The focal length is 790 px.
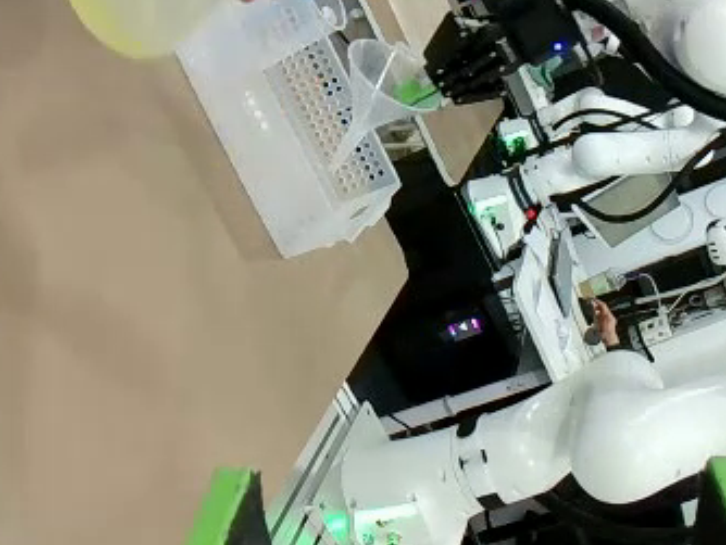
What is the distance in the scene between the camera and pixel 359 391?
2801 millimetres

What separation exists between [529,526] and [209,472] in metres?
2.69

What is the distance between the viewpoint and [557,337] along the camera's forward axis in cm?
211.4

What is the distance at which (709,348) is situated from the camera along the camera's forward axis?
4478mm

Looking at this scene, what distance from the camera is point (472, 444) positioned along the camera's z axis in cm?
87.5

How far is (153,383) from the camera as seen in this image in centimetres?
52.7

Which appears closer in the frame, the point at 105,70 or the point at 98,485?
the point at 98,485

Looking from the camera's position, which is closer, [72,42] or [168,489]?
[168,489]

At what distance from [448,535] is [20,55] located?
27.65 inches

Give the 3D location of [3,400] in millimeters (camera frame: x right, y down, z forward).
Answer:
(-203, 71, 407)

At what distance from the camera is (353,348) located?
32.17 inches

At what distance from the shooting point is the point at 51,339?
1.498 ft

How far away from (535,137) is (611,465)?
83.71 inches

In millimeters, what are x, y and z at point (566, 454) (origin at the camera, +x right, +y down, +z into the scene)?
(225, 208, 849)

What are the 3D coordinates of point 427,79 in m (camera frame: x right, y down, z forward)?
(0.059, -0.187, 0.742)

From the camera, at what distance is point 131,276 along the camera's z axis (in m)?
0.55

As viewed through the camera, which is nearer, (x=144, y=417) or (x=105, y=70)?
(x=144, y=417)

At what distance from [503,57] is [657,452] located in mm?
421

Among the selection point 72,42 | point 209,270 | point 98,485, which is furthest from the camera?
point 209,270

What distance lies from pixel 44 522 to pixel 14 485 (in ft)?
0.09

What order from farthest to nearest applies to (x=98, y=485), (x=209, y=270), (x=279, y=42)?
(x=279, y=42) > (x=209, y=270) > (x=98, y=485)

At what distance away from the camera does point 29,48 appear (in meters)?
0.52

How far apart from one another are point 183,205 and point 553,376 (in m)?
1.52
